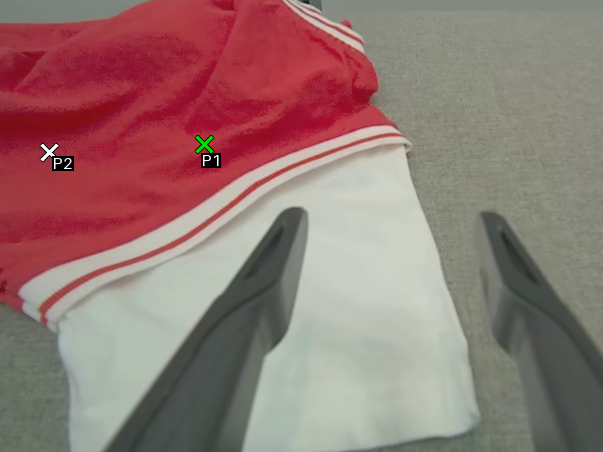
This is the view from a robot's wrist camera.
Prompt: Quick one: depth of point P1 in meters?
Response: 0.194

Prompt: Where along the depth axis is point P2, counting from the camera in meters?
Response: 0.215

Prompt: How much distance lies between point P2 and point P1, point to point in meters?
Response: 0.074

